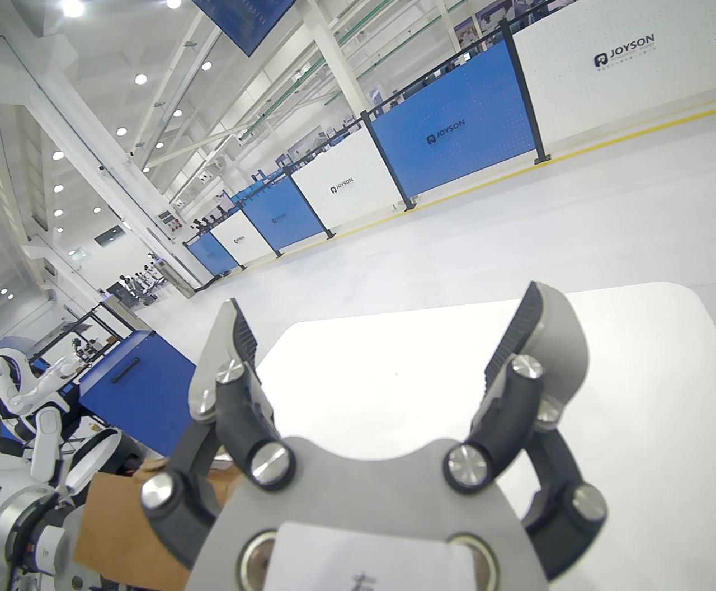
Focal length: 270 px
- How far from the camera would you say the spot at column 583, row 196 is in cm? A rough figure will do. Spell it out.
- one hundred eighty-three centimetres
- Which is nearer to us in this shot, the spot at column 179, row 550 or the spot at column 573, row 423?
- the spot at column 179, row 550
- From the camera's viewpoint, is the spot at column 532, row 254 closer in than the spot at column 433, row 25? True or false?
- true
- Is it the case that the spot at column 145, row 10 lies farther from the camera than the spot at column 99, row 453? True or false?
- true
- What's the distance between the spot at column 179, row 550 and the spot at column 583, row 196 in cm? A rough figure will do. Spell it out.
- two hundred forty-four centimetres
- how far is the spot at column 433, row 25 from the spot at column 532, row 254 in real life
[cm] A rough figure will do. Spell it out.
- three hundred forty-nine centimetres
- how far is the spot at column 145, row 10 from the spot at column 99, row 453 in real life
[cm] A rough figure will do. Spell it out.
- four hundred sixty-five centimetres
